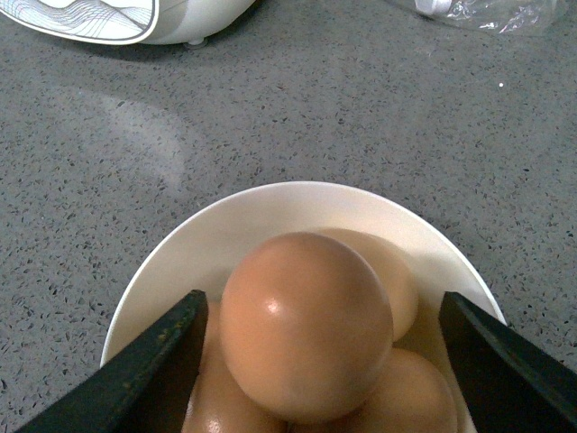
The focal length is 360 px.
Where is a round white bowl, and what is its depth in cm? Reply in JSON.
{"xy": [196, 256], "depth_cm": 12.9}
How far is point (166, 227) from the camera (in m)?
0.182
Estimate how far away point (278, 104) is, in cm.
23.3
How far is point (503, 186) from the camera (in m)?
0.194
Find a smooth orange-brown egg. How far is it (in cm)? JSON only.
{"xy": [307, 322], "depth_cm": 7.1}
